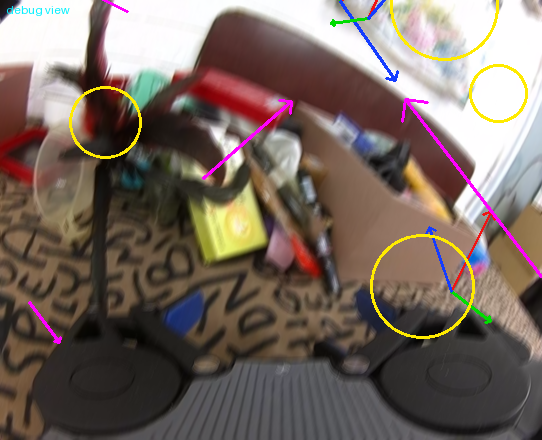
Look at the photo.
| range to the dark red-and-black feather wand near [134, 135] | 208 millimeters. |
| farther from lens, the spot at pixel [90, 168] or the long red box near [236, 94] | The long red box near [236, 94]. |
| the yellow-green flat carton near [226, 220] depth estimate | 224 millimeters. |
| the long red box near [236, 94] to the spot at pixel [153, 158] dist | 110 millimeters. |
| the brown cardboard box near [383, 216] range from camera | 219 millimeters. |
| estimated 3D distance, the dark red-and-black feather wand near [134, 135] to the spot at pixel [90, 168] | 61 millimeters. |
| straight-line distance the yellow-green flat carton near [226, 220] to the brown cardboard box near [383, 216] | 143 millimeters. |
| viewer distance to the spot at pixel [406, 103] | 470 millimeters. |
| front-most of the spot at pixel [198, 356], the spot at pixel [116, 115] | The spot at pixel [198, 356]. |
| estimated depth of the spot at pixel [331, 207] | 283 millimeters. |
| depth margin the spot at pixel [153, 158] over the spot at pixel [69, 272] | 94 millimeters. |
